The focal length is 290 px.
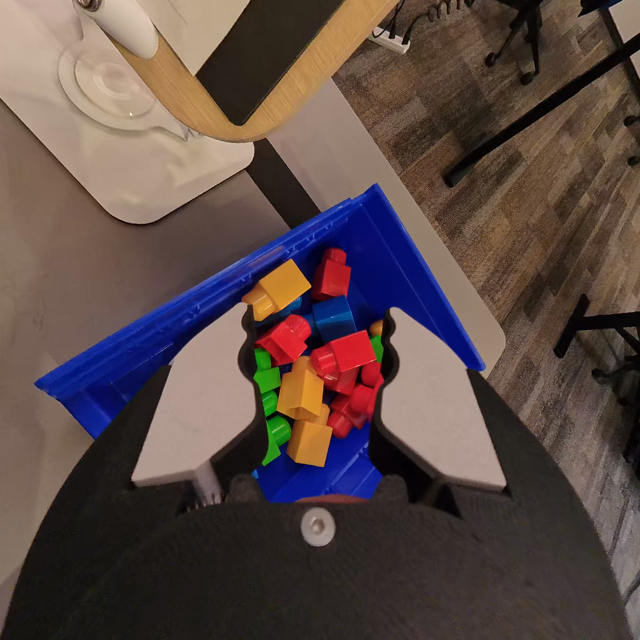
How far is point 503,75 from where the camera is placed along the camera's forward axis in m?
1.943

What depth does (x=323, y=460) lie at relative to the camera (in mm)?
280

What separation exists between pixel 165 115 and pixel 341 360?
0.956 ft

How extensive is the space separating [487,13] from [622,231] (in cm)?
196.1

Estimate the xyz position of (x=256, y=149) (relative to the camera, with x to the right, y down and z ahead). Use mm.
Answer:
(-71, -192, 329)

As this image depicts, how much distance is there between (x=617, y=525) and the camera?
1.901m

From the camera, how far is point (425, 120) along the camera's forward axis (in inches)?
62.36

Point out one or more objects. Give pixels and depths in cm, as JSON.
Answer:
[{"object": "wood-edged board", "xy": [234, 111], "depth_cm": 13.9}, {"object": "blue block", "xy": [333, 317], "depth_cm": 28.8}, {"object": "red block", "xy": [346, 352], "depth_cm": 27.2}, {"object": "blue bin", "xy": [402, 263], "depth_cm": 28.9}, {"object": "yellow block", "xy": [282, 285], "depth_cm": 25.4}]

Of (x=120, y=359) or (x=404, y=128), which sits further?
(x=404, y=128)

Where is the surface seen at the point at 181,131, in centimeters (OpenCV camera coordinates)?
(-13.6, -18.5, 28.6)

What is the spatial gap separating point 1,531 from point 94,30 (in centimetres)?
42.4

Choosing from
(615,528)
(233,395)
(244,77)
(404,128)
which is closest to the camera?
(233,395)

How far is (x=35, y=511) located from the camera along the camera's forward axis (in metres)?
0.216

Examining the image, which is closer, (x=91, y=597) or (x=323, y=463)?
(x=91, y=597)

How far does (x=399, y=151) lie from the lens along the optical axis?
147.9cm

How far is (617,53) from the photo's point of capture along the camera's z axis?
1.104 metres

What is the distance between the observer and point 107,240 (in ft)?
0.846

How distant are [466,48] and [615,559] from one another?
3370 millimetres
